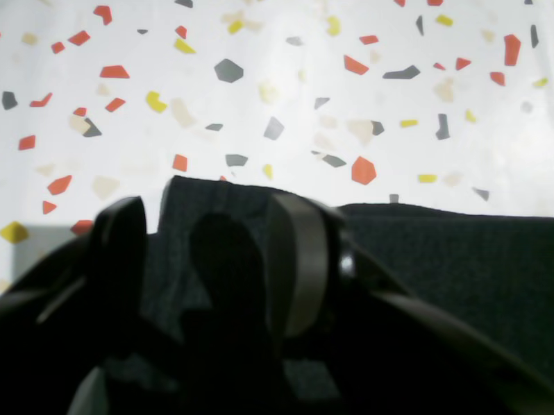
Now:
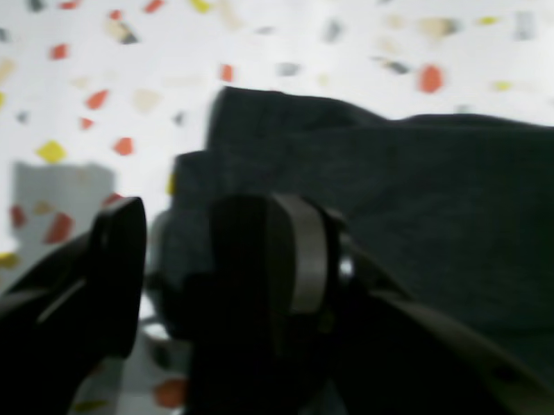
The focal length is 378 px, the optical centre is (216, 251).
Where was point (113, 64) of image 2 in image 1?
[76, 154]
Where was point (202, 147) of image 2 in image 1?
[156, 230]
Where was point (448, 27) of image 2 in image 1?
[376, 128]
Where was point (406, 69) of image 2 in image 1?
[341, 163]
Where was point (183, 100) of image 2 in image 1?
[139, 186]
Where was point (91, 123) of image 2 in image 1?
[53, 206]
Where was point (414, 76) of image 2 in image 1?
[348, 169]
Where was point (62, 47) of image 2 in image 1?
[31, 139]
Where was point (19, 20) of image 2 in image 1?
out of view
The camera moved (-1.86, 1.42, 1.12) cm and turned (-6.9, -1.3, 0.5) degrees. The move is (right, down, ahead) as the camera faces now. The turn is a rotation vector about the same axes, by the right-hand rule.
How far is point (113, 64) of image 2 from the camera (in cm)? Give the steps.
Match in image 1: (76, 154)
Lens distortion: small
With the camera's turn undone = (76, 154) rotated by (6.9, 1.3, -0.5) degrees = (79, 106)
Shift in y = 106 − 64 = 42 px
Pixels from centre = 106 − 251 = -145 px
Depth = (focal length × move down − pixels from centre × move ahead) / shift = (378 × 1.42 − (-145) × 1.12) / 42 = (536.76 − (-162.4)) / 42 = 699.16 / 42 = 16.6 cm
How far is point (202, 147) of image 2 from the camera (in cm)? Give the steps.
Match in image 1: (156, 230)
Lens distortion: small
With the camera's turn undone = (156, 230) rotated by (6.9, 1.3, -0.5) degrees = (164, 184)
Shift in x = 164 − 202 = -38 px
Pixels from centre = 164 − 216 = -52 px
Depth = (focal length × move right − pixels from centre × move ahead) / shift = (378 × (-1.86) − (-52) × 1.12) / (-38) = (-703.08 − (-58.24)) / (-38) = -644.84 / (-38) = 17.0 cm
